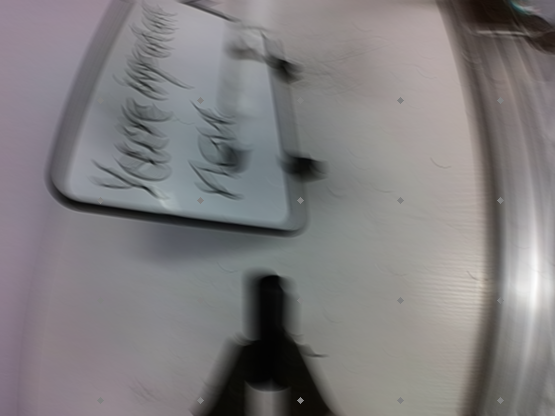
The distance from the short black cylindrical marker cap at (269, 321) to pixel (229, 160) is 19 cm.
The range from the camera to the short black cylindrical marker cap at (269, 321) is 8 cm.
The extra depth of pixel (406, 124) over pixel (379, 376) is 7 cm.
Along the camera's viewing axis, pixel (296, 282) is 28 cm out.
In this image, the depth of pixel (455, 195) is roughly 24 cm.
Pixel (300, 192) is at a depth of 31 cm.
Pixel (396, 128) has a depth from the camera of 29 cm.
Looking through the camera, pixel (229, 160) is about 25 cm away.
